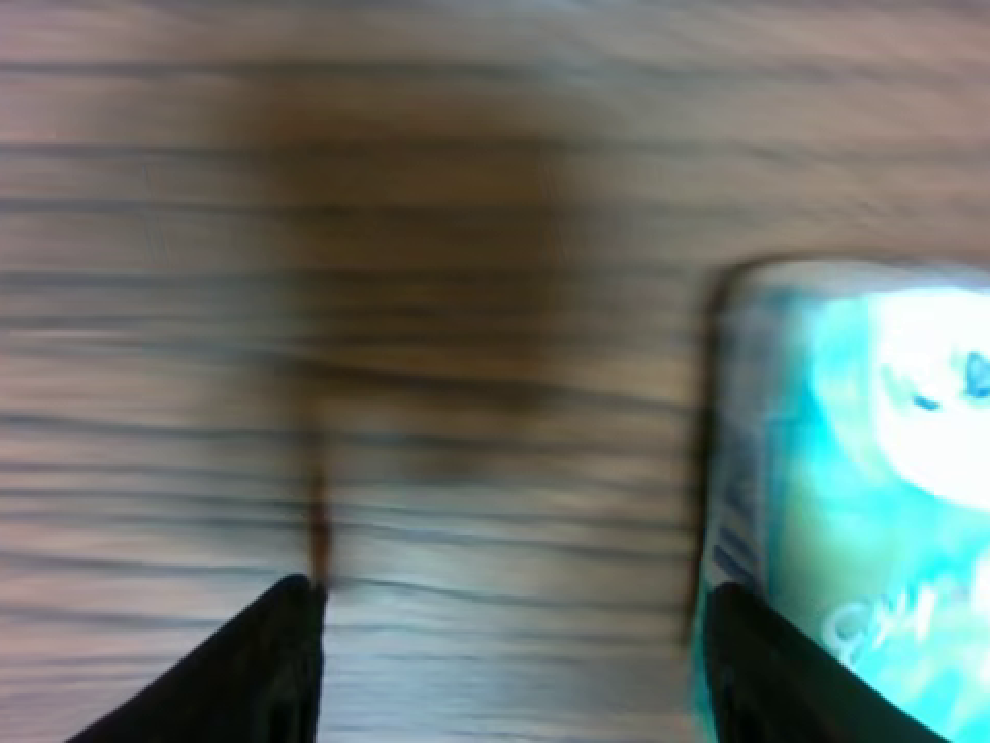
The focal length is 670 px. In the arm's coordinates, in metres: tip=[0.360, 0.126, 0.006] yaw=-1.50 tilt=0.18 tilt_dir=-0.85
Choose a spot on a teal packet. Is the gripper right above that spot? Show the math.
Teal packet: at (972, 382)
Where the gripper would land: (520, 563)
Error right in the image ≈ 0.062 m
Error up in the image ≈ 0.033 m
Image right, in the arm's axes = (cos(yaw), sin(yaw)) = (cos(-1.50), sin(-1.50)) = (0.071, -0.997)
Image up, in the arm's axes = (-sin(yaw), cos(yaw)) = (0.997, 0.071)
Move = error right × image right + error up × image up = 0.062 × (0.071, -0.997) + 0.033 × (0.997, 0.071) = (0.037, -0.059) m
Target = tip + move = (0.360, 0.126) + (0.037, -0.059) = (0.397, 0.067) m
Length of the move = √(0.037² + (-0.059)²) = 0.070 m
Lined up (within 0.02 m)? 0.070 ≥ 0.02, so no
